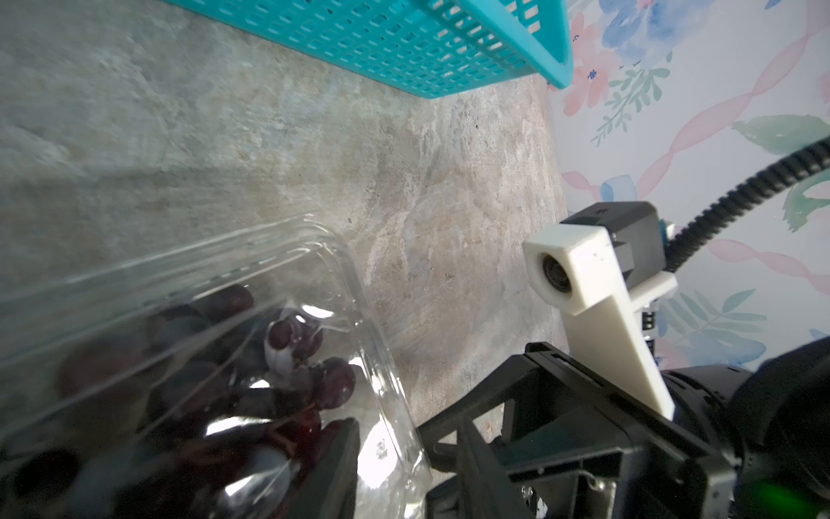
Input: What's the left/right, up/down, in/out move that gets the jaws onto the teal perforated plastic basket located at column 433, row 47 in cm? Round it.
Output: right: 1; up: 12; forward: 14
